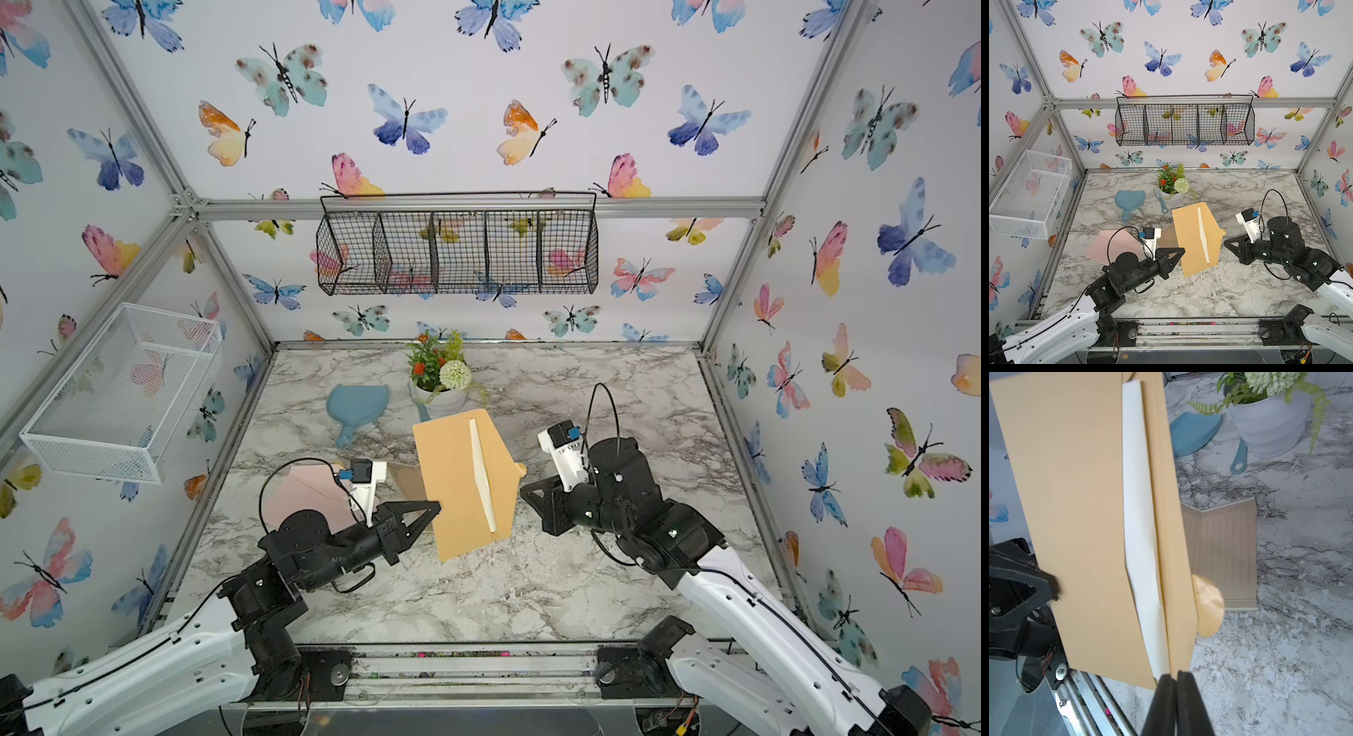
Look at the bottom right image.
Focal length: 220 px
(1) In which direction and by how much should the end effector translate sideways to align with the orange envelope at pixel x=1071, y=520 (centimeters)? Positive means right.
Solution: -6.4
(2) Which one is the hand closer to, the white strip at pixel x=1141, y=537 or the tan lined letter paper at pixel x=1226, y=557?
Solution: white strip
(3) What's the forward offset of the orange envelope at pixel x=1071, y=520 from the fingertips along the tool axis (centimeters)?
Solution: 7.5
